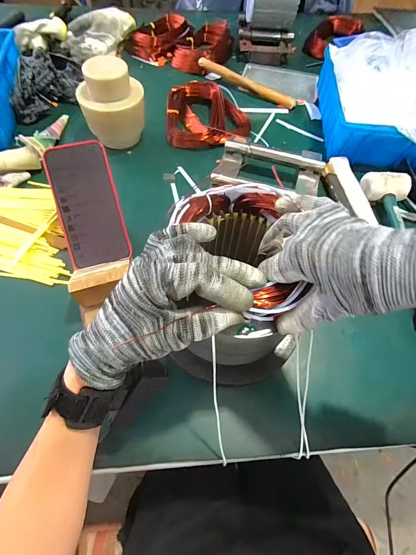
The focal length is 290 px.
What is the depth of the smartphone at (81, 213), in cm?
40.5
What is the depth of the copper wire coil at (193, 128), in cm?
59.9
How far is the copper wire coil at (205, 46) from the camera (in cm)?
74.5
